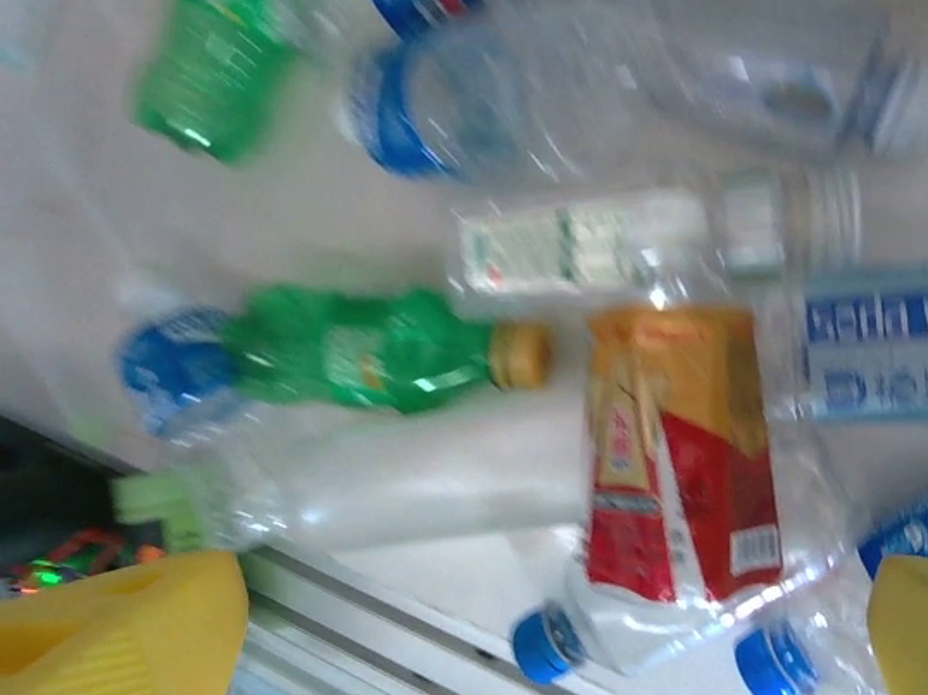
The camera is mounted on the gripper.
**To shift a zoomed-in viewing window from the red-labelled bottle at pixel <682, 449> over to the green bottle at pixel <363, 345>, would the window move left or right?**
left

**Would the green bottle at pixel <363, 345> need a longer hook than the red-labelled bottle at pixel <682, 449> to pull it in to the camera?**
yes

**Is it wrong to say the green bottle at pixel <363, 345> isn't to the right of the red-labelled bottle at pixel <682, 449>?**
no

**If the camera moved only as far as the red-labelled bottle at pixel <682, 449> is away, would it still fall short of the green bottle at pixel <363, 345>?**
yes

